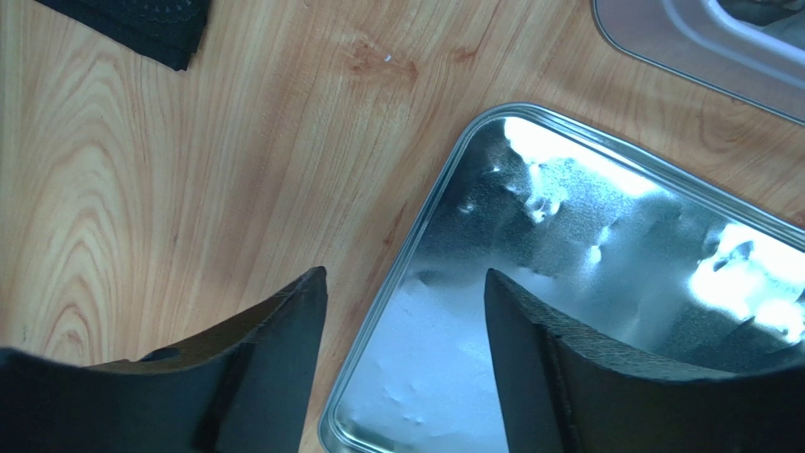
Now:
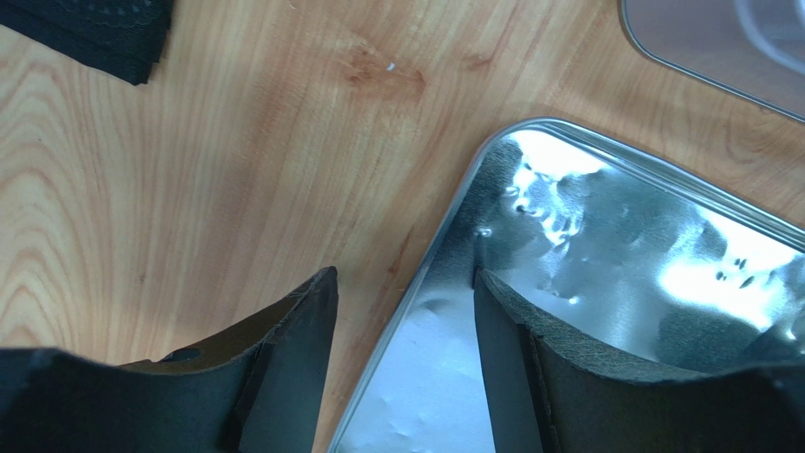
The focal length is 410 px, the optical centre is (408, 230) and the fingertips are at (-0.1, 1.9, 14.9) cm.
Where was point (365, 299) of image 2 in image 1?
[363, 267]
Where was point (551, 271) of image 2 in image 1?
[533, 249]
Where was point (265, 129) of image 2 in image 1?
[280, 111]
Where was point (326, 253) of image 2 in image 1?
[329, 223]
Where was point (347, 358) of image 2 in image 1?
[346, 323]
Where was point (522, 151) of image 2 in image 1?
[504, 135]
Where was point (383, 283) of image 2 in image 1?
[379, 253]
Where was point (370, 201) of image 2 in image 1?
[368, 177]
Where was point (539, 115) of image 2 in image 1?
[519, 102]
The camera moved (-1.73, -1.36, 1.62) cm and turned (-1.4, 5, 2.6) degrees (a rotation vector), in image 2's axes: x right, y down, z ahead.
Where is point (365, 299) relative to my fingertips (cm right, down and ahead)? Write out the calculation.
Same point in image 1: (363, 267)
Lens distortion: small
Without the rotation = (363, 267) rotated by (1.4, -5, -2.6) degrees = (328, 260)
Parallax in y = 260 - 299 = -39 px
Pixels from centre = 260 - 230 = 30 px
Depth = (focal length * move down - pixels from centre * move ahead) / parallax = (410 * (-1.36) - 30 * 1.62) / (-39) = (-557.6 - 48.6) / (-39) = -606.2 / (-39) = 15.5 cm
Right of the camera = (x - centre x) * depth / focal length = (365 - 408) * 15.5 / 410 = -1.6 cm
Down from the camera = (y - centre y) * depth / focal length = (299 - 230) * 15.5 / 410 = 2.6 cm
Offset = (right, down, depth) - fingertips = (-1.6, 2.6, 15.5) - (-0.1, 1.9, 14.9) = (-1.5, 0.7, 0.6) cm
Between the fingers? maybe
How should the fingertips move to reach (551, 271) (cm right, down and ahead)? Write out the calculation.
Same point in image 1: (533, 249)
Lens distortion: small
Without the rotation = (533, 249) rotated by (1.4, -5, -2.6) degrees = (495, 234)
Parallax in x = 495 - 551 = -56 px
Pixels from centre = 495 - 408 = 87 px
Depth = (focal length * move right - pixels from centre * move ahead) / parallax = (410 * (-1.73) - 87 * 1.62) / (-56) = (-709.3 - 140.94) / (-56) = -850.24 / (-56) = 15.2 cm
Right of the camera = (x - centre x) * depth / focal length = (551 - 408) * 15.2 / 410 = 5.3 cm
Down from the camera = (y - centre y) * depth / focal length = (271 - 230) * 15.2 / 410 = 1.5 cm
Offset = (right, down, depth) - fingertips = (5.3, 1.5, 15.2) - (-0.1, 1.9, 14.9) = (5.4, -0.4, 0.3) cm
Between the fingers? no
